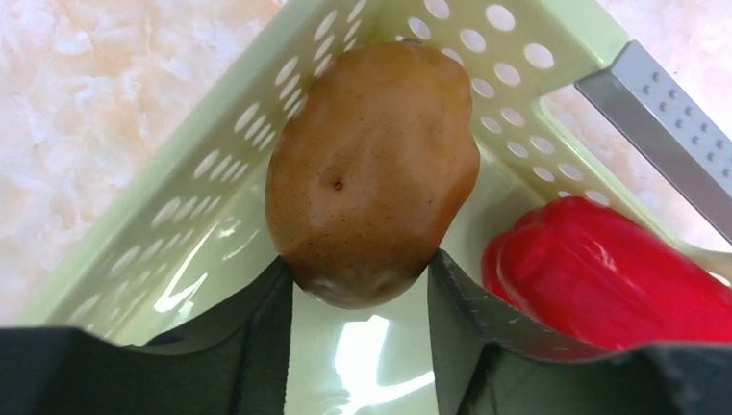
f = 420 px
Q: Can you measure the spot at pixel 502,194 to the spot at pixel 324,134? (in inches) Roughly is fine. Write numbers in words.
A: four inches
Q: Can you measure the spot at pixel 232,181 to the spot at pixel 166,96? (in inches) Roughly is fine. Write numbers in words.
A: two inches
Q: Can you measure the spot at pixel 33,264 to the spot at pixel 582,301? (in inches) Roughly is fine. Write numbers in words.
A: eight inches
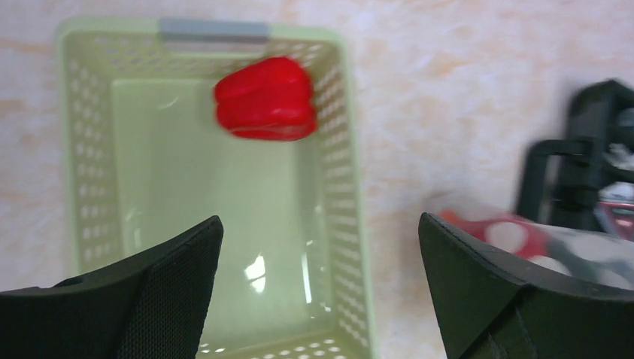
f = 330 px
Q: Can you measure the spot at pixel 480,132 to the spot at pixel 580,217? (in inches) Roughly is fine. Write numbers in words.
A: six inches
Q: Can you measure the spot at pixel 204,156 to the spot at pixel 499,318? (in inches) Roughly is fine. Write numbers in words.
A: eleven inches
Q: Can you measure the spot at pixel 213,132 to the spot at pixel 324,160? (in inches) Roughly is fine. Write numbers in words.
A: four inches
